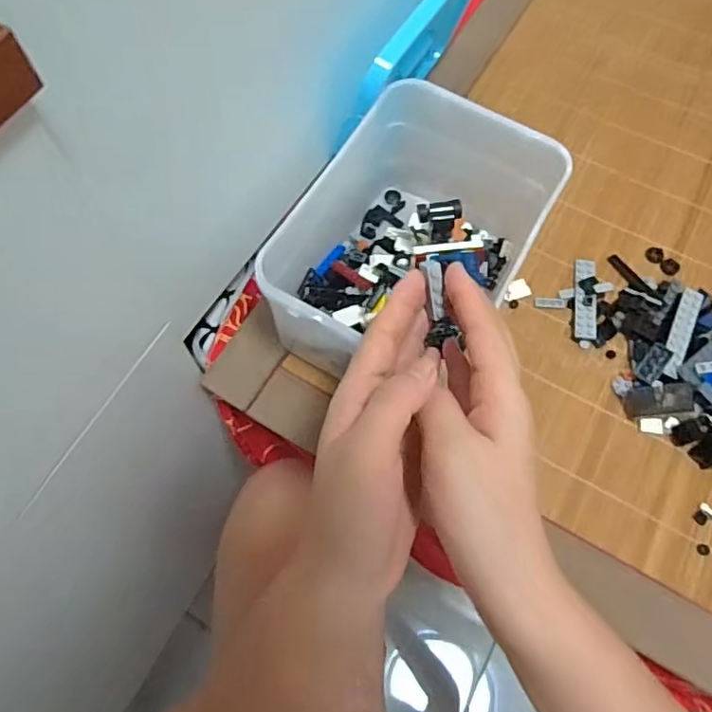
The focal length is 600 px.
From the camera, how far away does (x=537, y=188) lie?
0.472 metres

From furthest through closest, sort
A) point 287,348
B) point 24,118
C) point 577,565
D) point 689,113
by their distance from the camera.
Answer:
point 689,113 > point 287,348 > point 577,565 > point 24,118

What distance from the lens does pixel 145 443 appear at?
45.6 cm

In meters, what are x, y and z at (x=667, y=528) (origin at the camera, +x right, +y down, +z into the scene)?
(0.222, 0.122, 0.438)

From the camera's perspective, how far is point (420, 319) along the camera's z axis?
339 mm

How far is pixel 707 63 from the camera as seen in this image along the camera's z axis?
61.9 cm

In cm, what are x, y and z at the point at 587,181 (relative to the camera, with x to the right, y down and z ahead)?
(21.6, -16.4, 55.4)

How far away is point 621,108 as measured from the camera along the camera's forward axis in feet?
1.946

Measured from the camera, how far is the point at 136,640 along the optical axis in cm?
56.6

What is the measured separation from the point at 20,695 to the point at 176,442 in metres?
0.211

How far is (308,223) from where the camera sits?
1.409 feet

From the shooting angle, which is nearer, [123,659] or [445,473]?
[445,473]

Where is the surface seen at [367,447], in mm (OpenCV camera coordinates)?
(4, 40, 262)

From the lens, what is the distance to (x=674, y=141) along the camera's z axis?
585 mm

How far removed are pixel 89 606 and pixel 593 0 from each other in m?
0.784

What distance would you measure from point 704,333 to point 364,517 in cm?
36.4

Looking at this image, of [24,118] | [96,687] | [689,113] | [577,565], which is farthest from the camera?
[689,113]

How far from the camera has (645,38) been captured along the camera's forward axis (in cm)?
62.8

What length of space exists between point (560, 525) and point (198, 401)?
0.973 ft

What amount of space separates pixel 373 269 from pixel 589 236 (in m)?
0.211

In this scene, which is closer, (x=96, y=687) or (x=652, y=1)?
(x=96, y=687)

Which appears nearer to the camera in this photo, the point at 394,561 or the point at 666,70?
the point at 394,561

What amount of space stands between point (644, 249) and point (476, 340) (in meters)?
0.322
